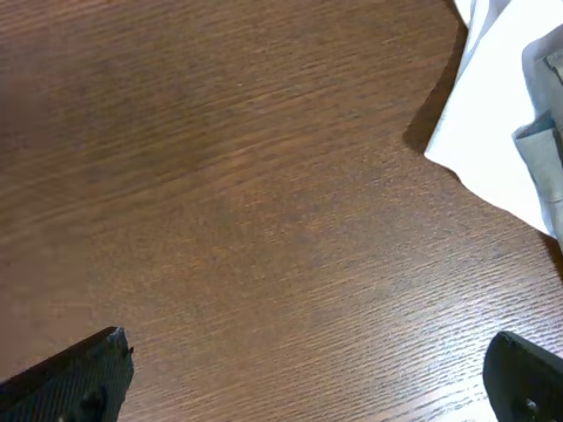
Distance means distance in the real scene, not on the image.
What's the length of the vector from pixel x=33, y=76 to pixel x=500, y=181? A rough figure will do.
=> 246 millimetres.
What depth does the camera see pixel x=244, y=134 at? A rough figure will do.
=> 199 millimetres.
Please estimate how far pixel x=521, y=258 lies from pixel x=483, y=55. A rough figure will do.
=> 111 millimetres.
